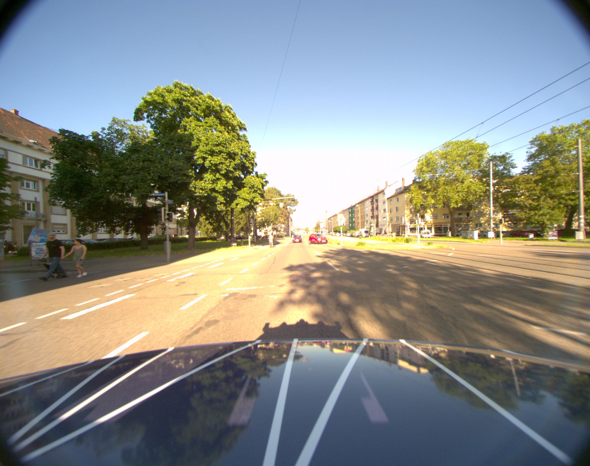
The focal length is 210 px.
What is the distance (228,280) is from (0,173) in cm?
2468

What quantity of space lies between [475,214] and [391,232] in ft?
64.9

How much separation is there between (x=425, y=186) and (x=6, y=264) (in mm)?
65065

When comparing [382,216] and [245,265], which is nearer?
[245,265]

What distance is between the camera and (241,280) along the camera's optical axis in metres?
7.48

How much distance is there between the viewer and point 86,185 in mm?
16080

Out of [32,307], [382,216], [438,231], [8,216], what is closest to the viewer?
[32,307]

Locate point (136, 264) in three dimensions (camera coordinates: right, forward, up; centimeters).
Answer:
(-939, 1217, -169)

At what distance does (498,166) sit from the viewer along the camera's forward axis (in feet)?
145

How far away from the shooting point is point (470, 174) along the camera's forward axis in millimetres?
41018

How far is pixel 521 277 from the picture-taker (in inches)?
265

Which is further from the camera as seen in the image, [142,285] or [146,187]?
[146,187]

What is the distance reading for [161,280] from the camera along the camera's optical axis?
25.6 ft

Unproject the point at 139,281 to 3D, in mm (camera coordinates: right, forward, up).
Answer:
(-5884, 7765, -1725)

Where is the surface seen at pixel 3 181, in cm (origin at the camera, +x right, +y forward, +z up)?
(-2364, 1676, 436)

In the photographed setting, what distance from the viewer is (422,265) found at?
30.4 feet

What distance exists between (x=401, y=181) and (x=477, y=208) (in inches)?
875

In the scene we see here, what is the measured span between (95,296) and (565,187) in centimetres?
4481

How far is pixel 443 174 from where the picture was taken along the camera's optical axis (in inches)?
1749

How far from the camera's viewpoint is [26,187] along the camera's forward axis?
1267 inches

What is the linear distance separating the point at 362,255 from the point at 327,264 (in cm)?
447

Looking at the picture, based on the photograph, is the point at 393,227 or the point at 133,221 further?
the point at 393,227

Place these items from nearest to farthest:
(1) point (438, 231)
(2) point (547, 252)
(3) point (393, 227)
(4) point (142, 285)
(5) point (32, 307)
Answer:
(5) point (32, 307), (4) point (142, 285), (2) point (547, 252), (1) point (438, 231), (3) point (393, 227)
